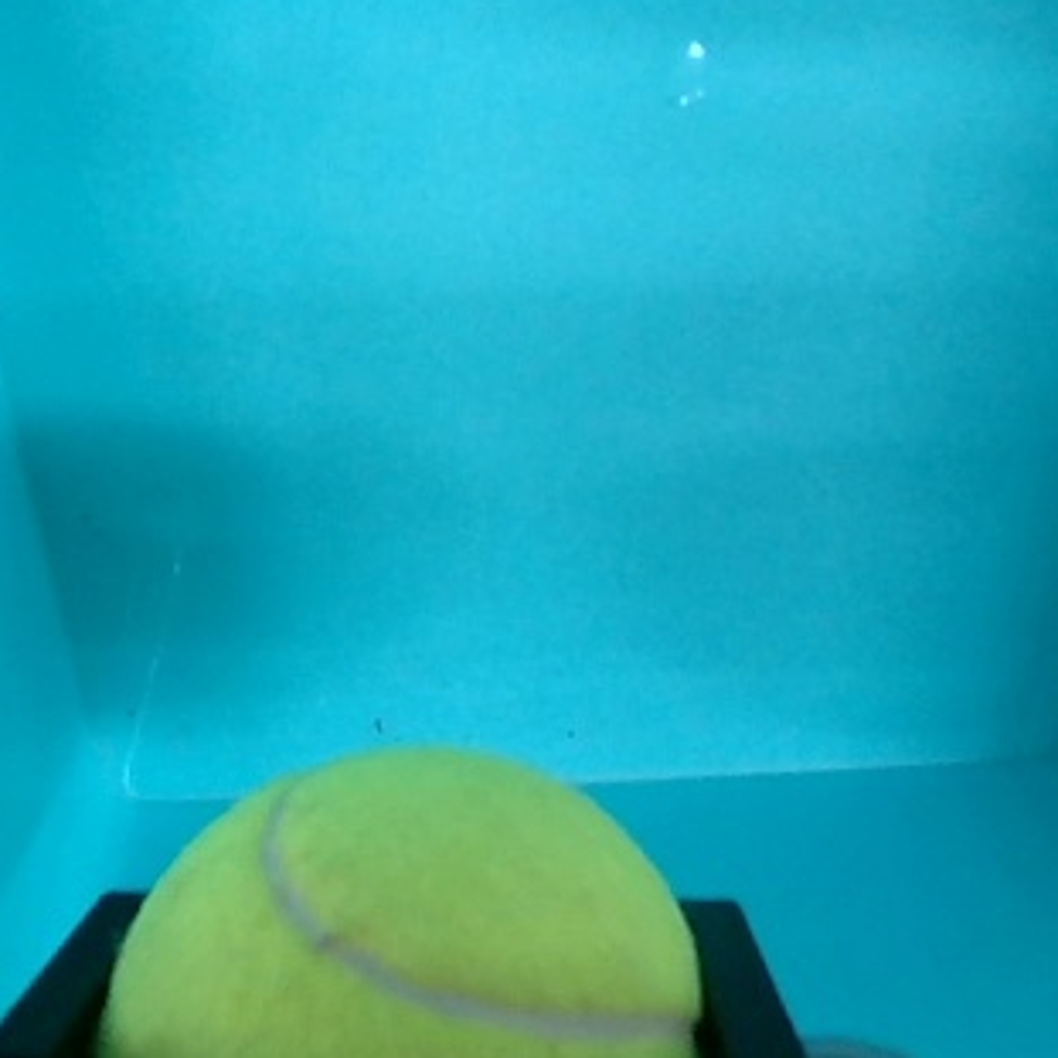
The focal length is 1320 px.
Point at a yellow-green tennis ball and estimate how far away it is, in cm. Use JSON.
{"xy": [396, 1035], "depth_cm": 11.6}
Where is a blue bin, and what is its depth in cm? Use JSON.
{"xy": [797, 250], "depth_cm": 21.7}
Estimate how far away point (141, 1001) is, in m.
0.125
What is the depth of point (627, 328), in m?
0.222
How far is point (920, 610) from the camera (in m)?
0.262
